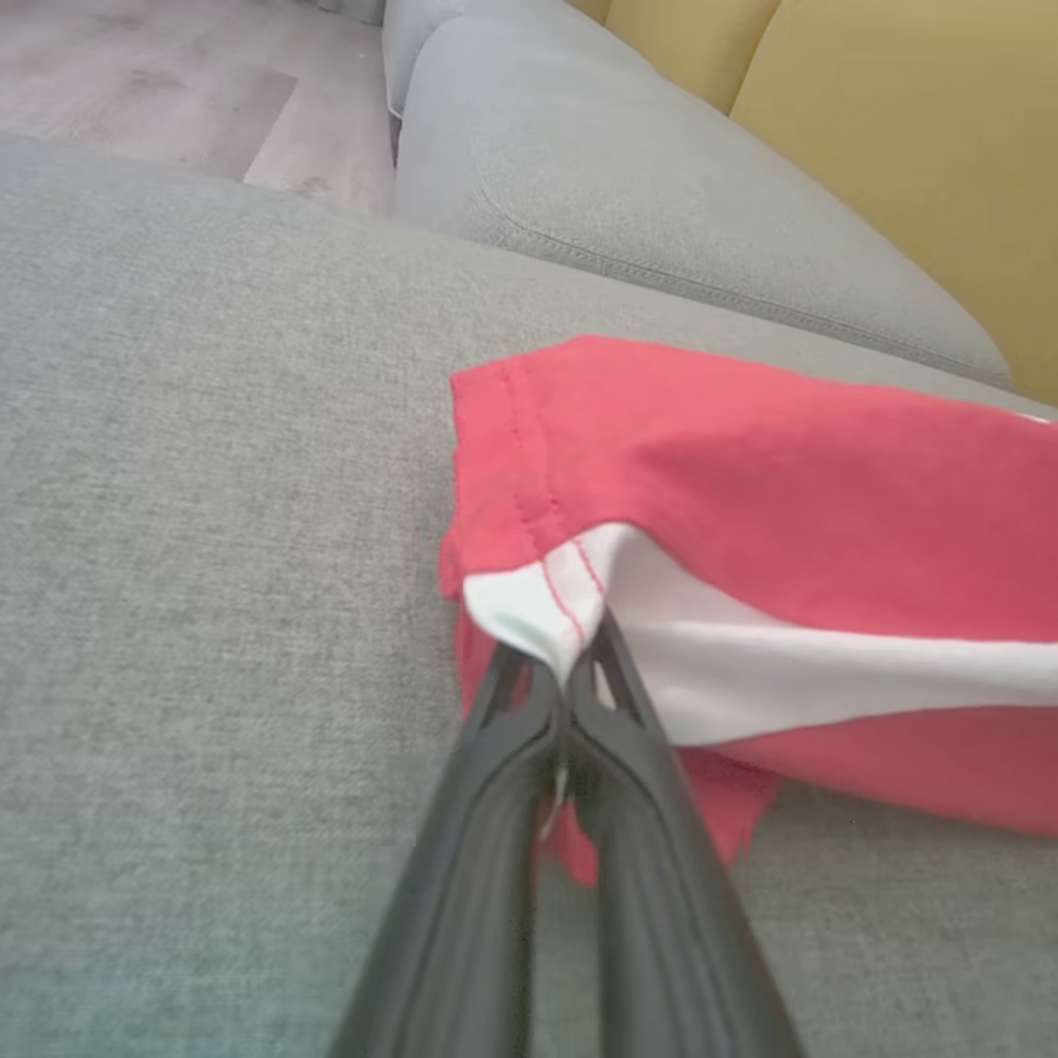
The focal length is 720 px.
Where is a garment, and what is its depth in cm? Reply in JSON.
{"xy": [892, 604], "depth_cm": 13.6}
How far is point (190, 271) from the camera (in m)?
0.211
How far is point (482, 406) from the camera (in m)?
0.151
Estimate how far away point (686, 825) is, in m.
0.067
